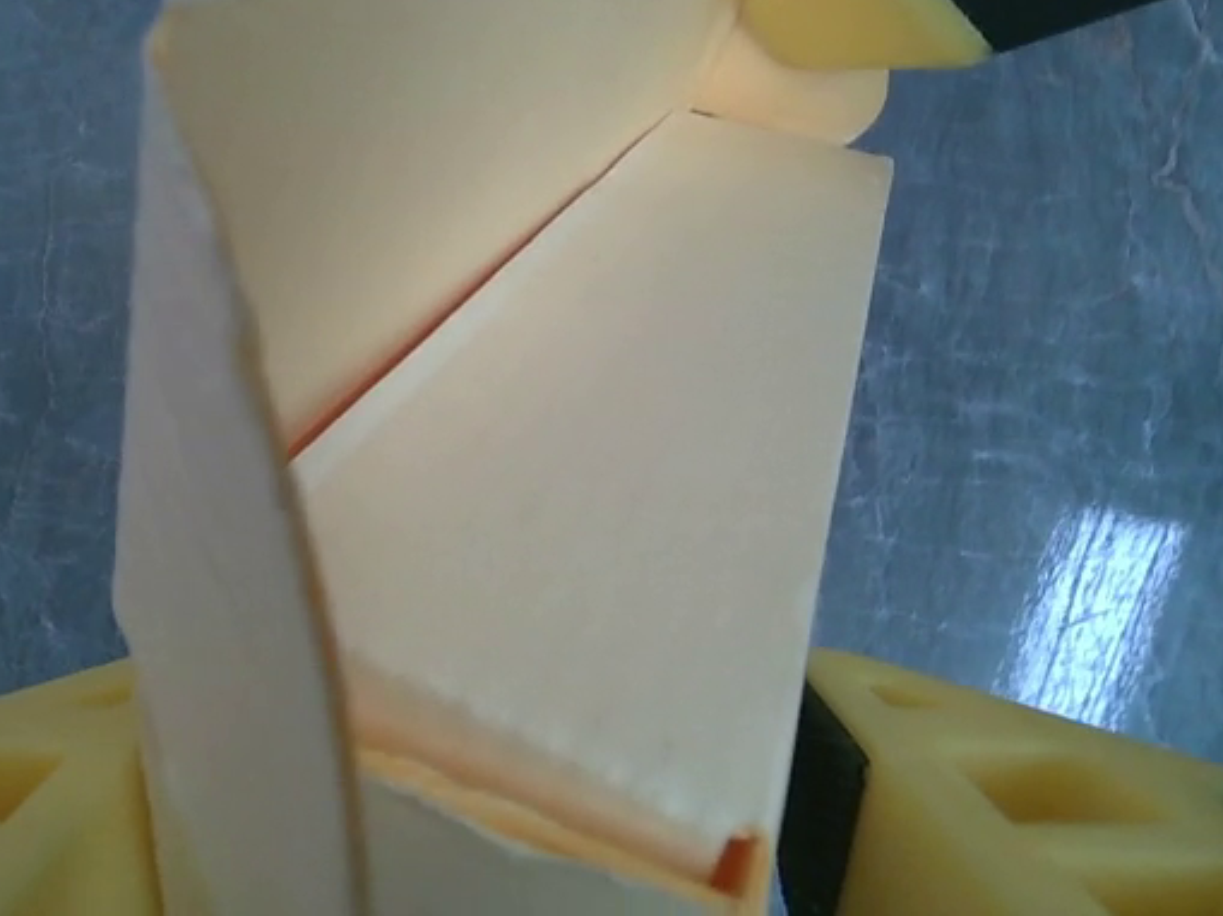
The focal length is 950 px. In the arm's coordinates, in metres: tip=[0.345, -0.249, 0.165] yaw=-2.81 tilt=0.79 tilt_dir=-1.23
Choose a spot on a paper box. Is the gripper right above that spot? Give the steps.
Paper box: at (525, 700)
Where the gripper would land: (500, 691)
Offset right in the picture ~ 0.002 m
Offset up in the picture ~ 0.000 m
Picture right, in the arm's axes = (cos(yaw), sin(yaw)) = (cos(-2.81), sin(-2.81)) = (-0.946, -0.326)
Picture up, in the arm's axes = (-sin(yaw), cos(yaw)) = (0.326, -0.946)
Move = offset right * picture right + offset up * picture up = 0.002 * (-0.946, -0.326) + 0.000 * (0.326, -0.946) = (-0.002, -0.001) m
Target = tip + move = (0.345, -0.249) + (-0.002, -0.001) = (0.343, -0.250) m
Length of the move = sqrt((-0.002)**2 + (-0.001)**2) = 0.002 m
Lined up (within 0.02 m)? 0.002 < 0.02, so yes
